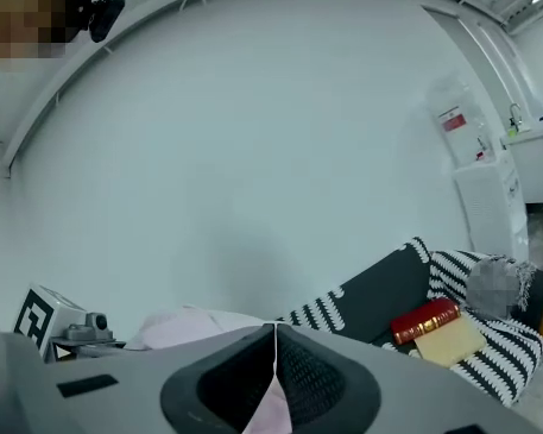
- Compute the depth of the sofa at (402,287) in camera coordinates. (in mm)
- Approx. 700 mm.
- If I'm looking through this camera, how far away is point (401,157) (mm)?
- Approx. 816 mm.
